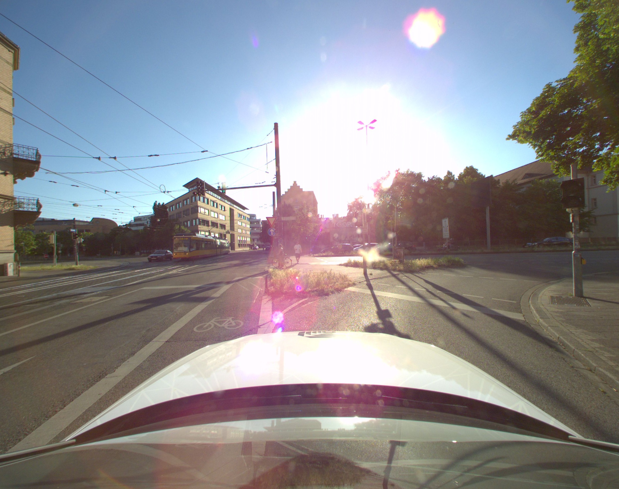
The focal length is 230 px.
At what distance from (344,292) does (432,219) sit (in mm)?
38065

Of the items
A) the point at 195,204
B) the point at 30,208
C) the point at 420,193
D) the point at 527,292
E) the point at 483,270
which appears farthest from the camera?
the point at 195,204

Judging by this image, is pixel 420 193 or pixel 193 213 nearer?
pixel 420 193

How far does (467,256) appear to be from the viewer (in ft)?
64.8

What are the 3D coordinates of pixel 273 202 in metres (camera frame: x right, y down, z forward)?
(-4.91, -4.92, 28.48)

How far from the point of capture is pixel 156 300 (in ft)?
22.3

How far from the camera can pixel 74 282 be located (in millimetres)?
11387

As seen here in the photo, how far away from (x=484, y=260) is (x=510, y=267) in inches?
168

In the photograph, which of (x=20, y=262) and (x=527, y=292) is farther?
(x=20, y=262)

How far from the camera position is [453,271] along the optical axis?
11.7m

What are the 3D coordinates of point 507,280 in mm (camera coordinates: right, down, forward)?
(7492, 1446, 8974)

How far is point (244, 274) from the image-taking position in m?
12.9

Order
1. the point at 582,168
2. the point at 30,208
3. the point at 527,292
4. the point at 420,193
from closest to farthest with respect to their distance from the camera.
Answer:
the point at 527,292 → the point at 582,168 → the point at 30,208 → the point at 420,193

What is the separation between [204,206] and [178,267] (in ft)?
195

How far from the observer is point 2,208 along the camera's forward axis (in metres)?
14.7

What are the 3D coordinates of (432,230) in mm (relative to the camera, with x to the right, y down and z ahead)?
(20065, -2143, 39016)

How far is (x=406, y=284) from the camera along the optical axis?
8509mm

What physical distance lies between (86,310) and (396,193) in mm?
61444

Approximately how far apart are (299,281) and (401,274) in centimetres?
576

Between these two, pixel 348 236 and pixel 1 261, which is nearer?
pixel 1 261

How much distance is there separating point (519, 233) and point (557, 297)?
1712 inches

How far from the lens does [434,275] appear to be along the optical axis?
34.5 ft

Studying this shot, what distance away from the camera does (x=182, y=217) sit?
75.3m
